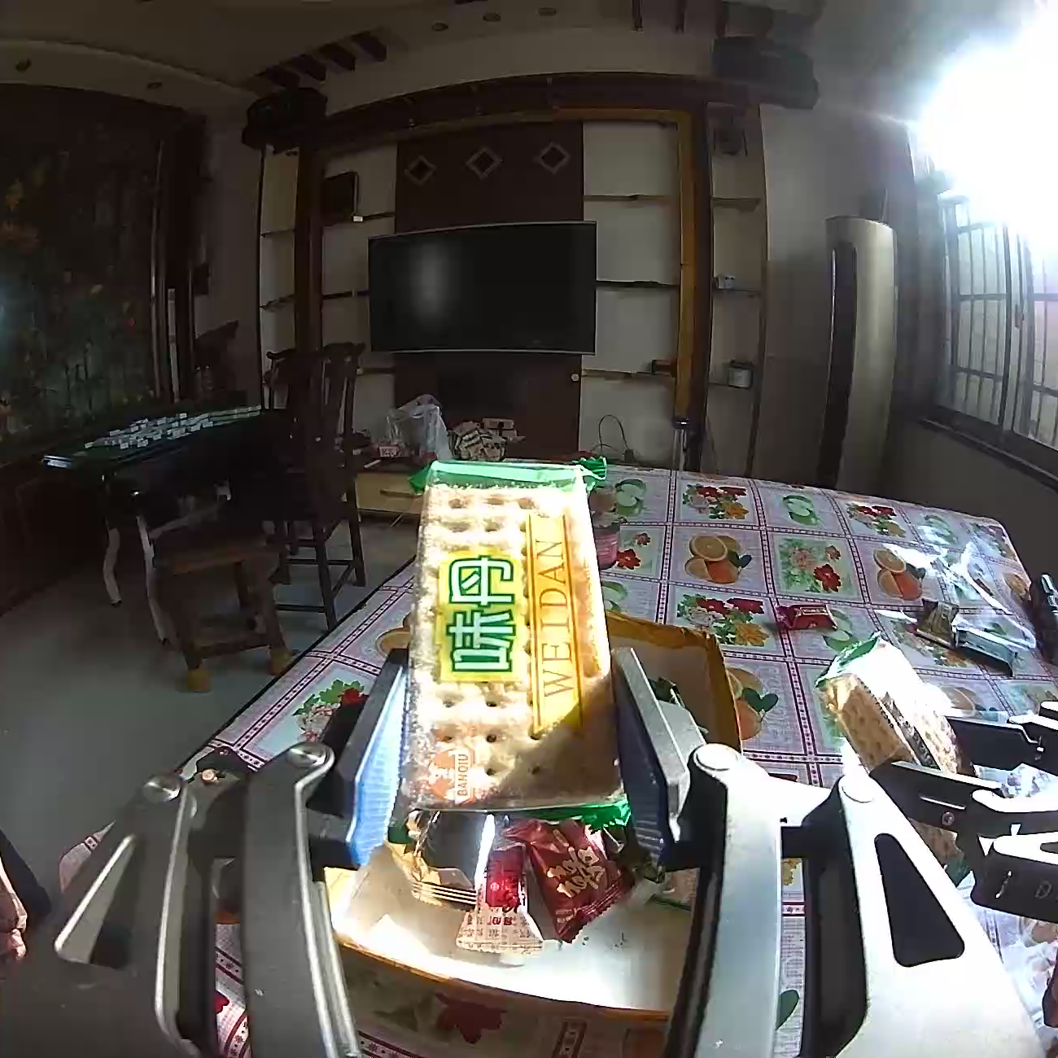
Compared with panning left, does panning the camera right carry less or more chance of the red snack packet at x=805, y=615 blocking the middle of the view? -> more
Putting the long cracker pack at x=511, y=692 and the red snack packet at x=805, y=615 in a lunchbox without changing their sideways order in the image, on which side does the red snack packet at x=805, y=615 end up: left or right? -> right
